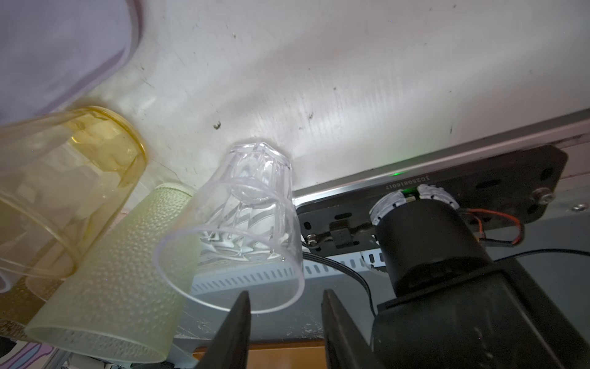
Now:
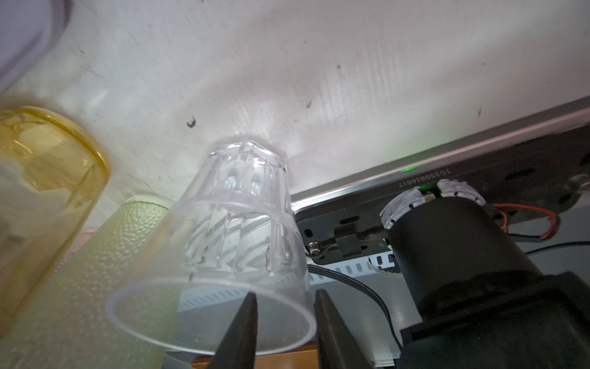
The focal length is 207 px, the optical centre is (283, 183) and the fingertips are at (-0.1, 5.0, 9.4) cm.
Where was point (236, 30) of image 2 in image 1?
[258, 58]
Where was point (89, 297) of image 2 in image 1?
[132, 254]
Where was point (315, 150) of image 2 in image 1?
[315, 153]
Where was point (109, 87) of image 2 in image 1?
[158, 95]
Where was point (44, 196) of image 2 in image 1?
[101, 176]
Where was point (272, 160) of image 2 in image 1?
[279, 159]
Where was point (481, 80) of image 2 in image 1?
[452, 104]
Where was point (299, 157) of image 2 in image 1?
[302, 159]
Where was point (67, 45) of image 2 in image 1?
[132, 63]
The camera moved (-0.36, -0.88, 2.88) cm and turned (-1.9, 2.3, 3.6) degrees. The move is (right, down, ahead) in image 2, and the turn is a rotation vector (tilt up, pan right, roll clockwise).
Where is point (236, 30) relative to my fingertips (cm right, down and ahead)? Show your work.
In image 1: (258, 58)
Lens distortion: small
With the camera's turn undone = (258, 58) rotated by (1.9, -2.3, -3.6) degrees = (241, 50)
Parallax in y = 50 - 30 = 20 px
Pixels from centre = 50 - 183 = -133 px
Depth = (focal length × move down - pixels from centre × move ahead) / parallax = (207 × (-0.88) - (-133) × 2.88) / 20 = (-182.16 - (-383.04)) / 20 = 200.88 / 20 = 10.0 cm
Right of the camera ≈ -2.3 cm
Down from the camera ≈ -6.9 cm
Offset = (right, down, depth) - fingertips = (-2.3, -6.9, 10.0) - (-0.1, 5.0, 9.4) = (-2.2, -11.9, 0.6) cm
Between the fingers? no
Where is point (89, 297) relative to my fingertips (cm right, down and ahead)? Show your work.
In image 1: (132, 254)
Lens distortion: small
With the camera's turn undone = (132, 254) rotated by (1.9, -2.3, -3.6) degrees = (125, 258)
Parallax in y = 258 - 297 = -39 px
Pixels from centre = 258 - 183 = 75 px
Depth = (focal length × move down - pixels from centre × move ahead) / parallax = (207 × (-0.88) - 75 × 2.88) / (-39) = (-182.16 - 216) / (-39) = -398.16 / (-39) = 10.2 cm
Right of the camera ≈ -9.6 cm
Down from the camera ≈ 5.3 cm
Offset = (right, down, depth) - fingertips = (-9.6, 5.3, 10.2) - (-0.1, 5.0, 9.4) = (-9.5, 0.3, 0.8) cm
Between the fingers? no
